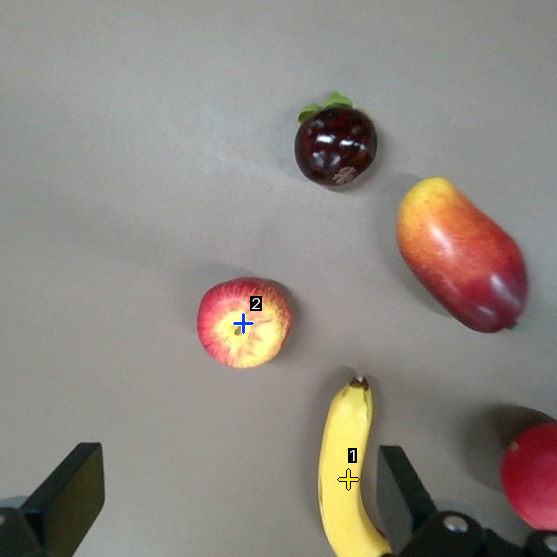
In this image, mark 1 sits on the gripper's right.
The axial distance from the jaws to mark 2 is 19 centimeters.
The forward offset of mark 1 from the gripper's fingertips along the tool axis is 21 centimeters.
